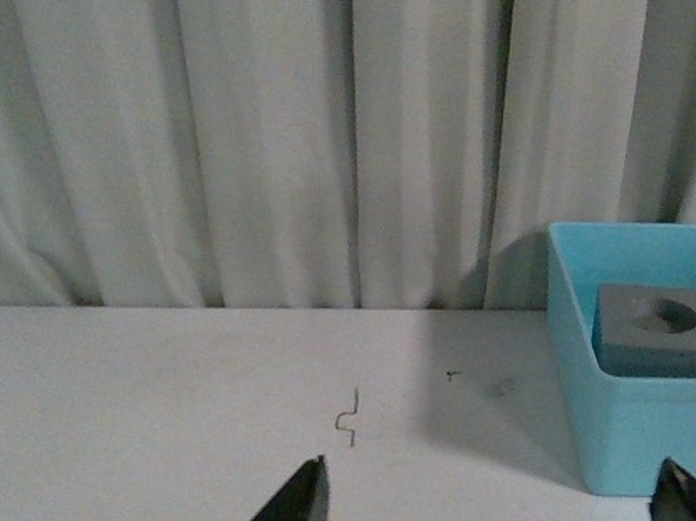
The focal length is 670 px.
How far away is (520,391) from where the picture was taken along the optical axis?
531mm

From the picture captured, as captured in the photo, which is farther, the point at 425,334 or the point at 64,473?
the point at 425,334

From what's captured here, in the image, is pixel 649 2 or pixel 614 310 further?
pixel 649 2

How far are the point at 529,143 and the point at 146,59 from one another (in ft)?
1.034

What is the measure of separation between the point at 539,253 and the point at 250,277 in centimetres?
27.3

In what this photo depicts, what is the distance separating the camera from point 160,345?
2.044 feet

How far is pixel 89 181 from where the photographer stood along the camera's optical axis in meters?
0.612

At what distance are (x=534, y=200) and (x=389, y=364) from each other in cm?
19.0

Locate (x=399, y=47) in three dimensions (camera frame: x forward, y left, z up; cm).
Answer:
(53.1, -4.1, 16.3)

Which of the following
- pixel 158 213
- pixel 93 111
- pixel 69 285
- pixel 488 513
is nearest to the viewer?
pixel 488 513

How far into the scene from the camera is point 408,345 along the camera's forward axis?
602 mm

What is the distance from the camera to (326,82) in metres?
0.567

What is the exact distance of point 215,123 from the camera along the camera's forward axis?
1.906ft

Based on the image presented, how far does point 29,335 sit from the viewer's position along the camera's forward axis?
2.135 feet

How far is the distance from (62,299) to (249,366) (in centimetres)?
23.0

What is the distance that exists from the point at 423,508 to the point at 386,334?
21.6 centimetres

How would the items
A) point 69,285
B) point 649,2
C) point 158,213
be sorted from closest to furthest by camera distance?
point 649,2, point 158,213, point 69,285

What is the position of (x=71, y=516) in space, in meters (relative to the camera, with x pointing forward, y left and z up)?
(0.446, 0.183, -0.170)

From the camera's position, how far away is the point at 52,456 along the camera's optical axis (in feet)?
1.641

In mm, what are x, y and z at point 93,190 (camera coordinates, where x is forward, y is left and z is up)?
(616, 221, 60)

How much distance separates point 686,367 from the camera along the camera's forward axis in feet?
1.409

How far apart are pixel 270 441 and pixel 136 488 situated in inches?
3.82

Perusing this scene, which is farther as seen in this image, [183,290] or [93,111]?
[183,290]
